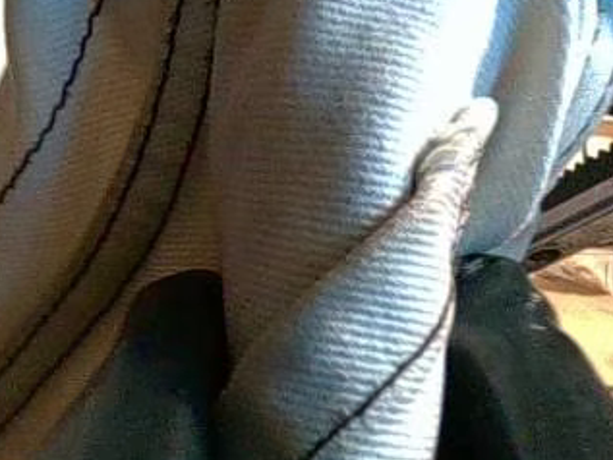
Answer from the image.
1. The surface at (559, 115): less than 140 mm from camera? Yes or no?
yes
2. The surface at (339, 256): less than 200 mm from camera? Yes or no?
yes
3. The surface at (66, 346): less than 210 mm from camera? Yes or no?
yes
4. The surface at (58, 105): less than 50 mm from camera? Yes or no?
no
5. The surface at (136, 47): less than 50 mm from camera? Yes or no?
no
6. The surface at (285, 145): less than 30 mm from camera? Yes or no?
no
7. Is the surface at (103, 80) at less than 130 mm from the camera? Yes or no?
yes
